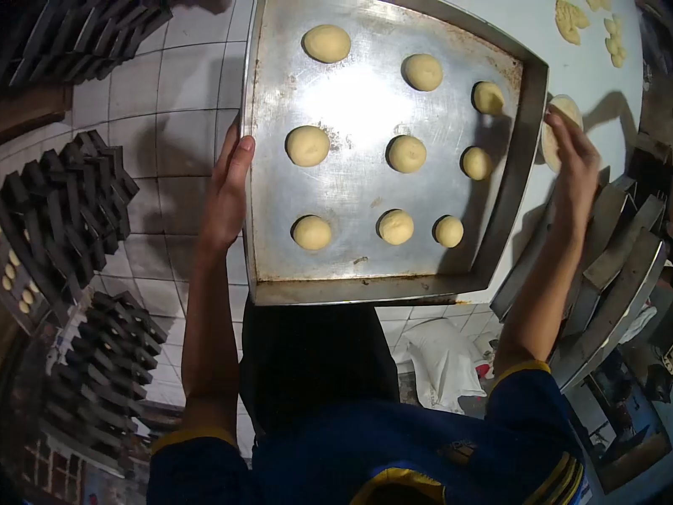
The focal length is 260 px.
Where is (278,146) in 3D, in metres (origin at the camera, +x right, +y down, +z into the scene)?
(-0.076, -0.138, 0.315)

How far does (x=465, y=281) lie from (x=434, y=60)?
1.328 ft

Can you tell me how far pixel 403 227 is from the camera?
0.39m

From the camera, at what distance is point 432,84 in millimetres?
281

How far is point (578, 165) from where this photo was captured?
0.667 feet

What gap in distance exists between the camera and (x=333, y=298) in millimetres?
402

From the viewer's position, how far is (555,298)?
0.883 ft

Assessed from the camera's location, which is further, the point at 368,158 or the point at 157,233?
the point at 157,233

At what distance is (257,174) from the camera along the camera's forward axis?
0.33 meters

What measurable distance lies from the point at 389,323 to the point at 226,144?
1.74m

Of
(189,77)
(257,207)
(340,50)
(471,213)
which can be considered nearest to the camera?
(340,50)

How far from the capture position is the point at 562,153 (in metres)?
0.22

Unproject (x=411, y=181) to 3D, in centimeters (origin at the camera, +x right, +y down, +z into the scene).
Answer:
(11.4, -11.0, 38.2)

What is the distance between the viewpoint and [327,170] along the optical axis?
34.7cm

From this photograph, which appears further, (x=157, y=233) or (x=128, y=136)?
(x=157, y=233)

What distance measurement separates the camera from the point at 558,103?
0.899 ft

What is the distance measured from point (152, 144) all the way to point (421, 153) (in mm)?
1104

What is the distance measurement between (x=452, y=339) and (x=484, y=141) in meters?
1.58

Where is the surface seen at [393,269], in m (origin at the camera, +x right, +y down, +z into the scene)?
(0.103, 0.030, 0.461)

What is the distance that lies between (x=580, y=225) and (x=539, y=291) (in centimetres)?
11.2

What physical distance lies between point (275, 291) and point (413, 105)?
13.68 inches

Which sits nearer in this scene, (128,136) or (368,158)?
(368,158)

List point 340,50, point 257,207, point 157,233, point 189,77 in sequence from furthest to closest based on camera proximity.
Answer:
point 157,233, point 189,77, point 257,207, point 340,50
